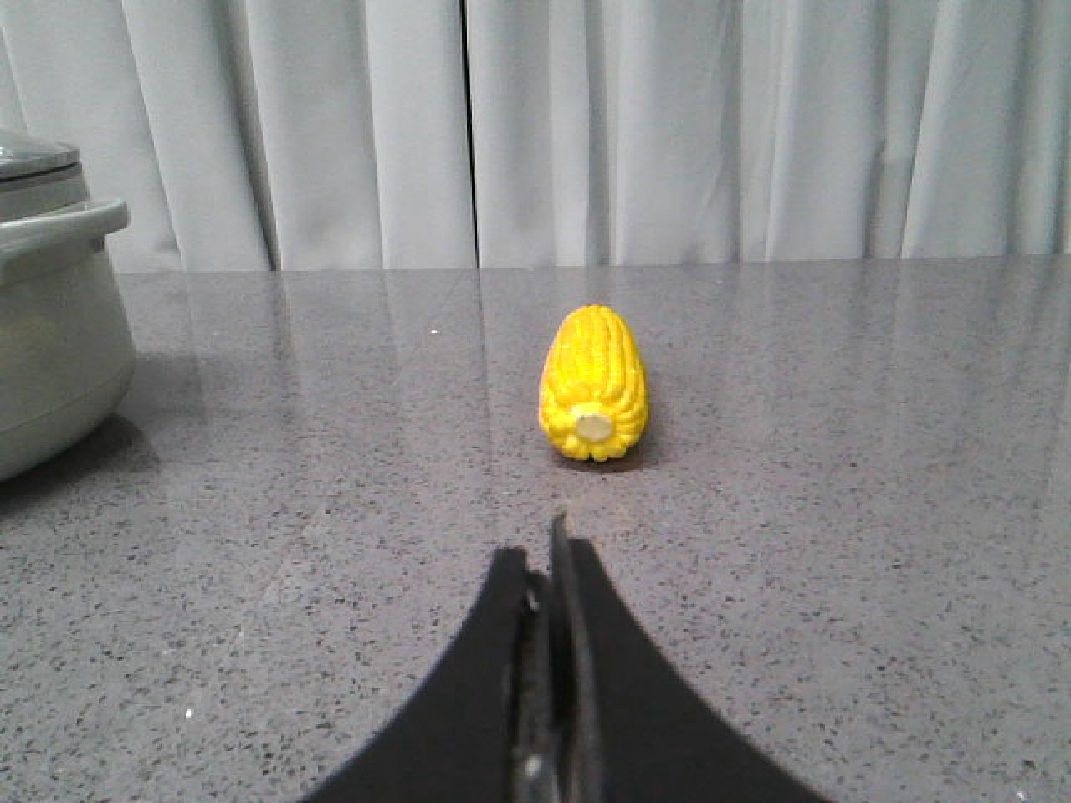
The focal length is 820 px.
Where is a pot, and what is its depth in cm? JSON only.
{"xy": [52, 317], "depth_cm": 36.7}
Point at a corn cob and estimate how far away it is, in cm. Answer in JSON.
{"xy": [593, 380], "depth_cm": 37.4}
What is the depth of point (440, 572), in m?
0.307
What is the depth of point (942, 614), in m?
0.274
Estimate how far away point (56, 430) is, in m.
0.376
